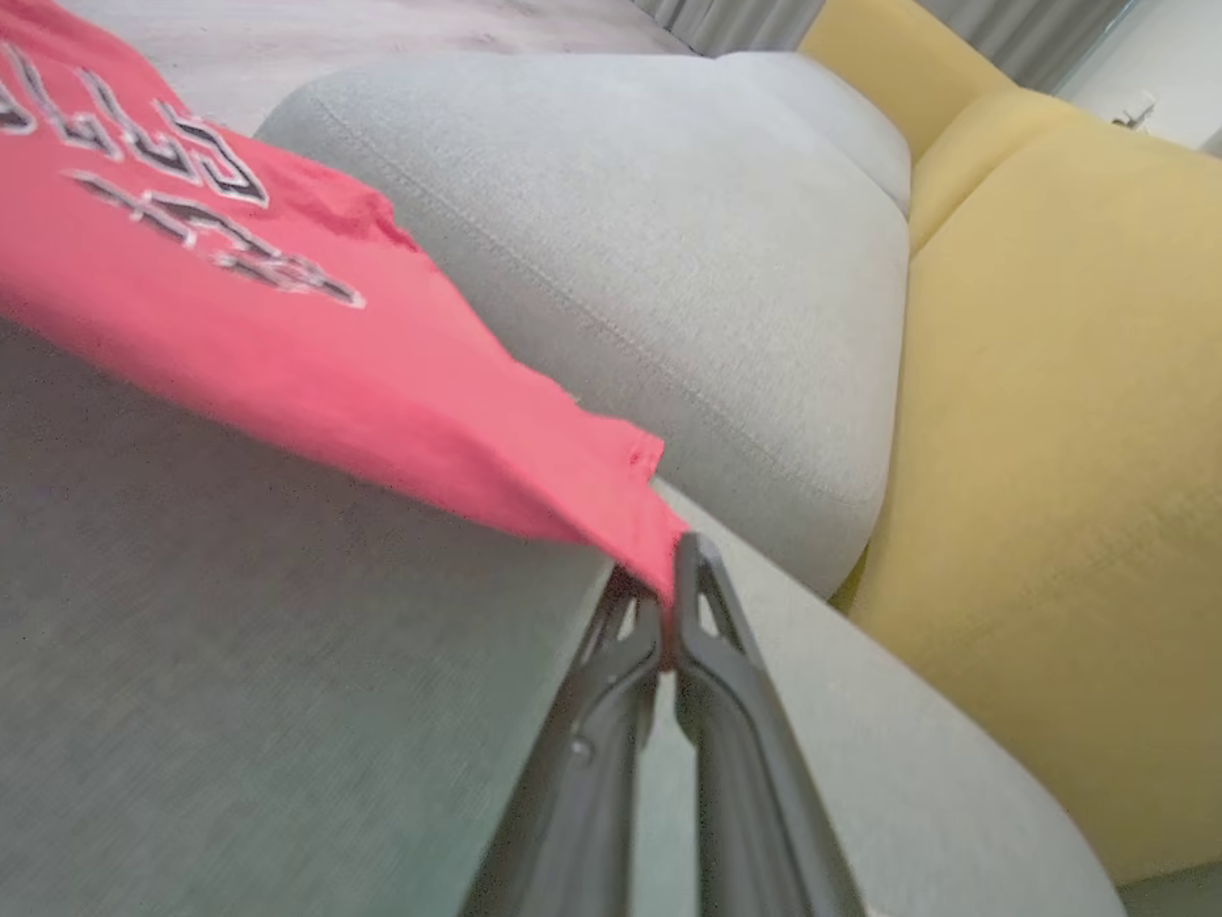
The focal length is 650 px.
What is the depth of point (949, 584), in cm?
45.4
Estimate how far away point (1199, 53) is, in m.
1.522
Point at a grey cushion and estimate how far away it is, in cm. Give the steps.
Pixel: (666, 243)
Edges: (432, 56), (890, 424)
Size in the image = √((890 - 432)² + (424 - 56)²) = 588 px
True size ≈ 49.9 cm
Depth = focal length × true size / size in the image = 650 × 49.9 / 588 = 55.2 cm
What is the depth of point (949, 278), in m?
0.929
